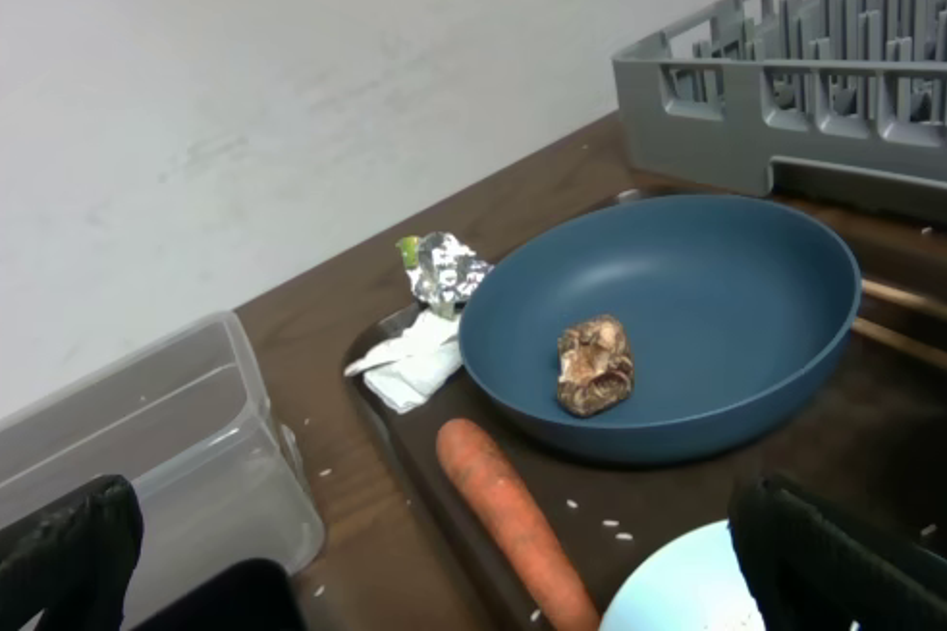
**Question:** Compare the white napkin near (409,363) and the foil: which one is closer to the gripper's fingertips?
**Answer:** the white napkin

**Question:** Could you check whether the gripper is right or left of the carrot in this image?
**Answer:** left

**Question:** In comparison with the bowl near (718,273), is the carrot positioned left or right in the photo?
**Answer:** left

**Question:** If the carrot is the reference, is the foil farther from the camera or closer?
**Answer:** farther

